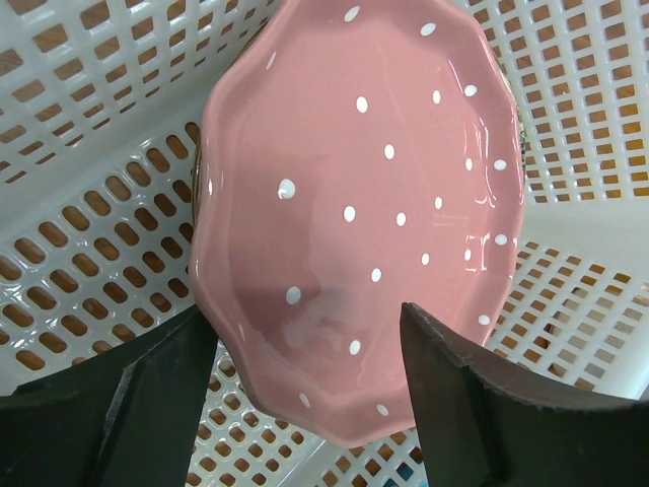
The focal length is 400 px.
How much more must the gripper move forward for its fingers to be level with the pink dotted plate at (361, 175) in cm? Format: JSON
Answer: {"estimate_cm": 5.6}
From the tips of the fingers, how far is it to the plastic bin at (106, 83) in cm? Format: JSON
Answer: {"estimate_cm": 9.7}
quick check: the pink dotted plate left or right of the tool tip
Format: JSON
Answer: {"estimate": "right"}
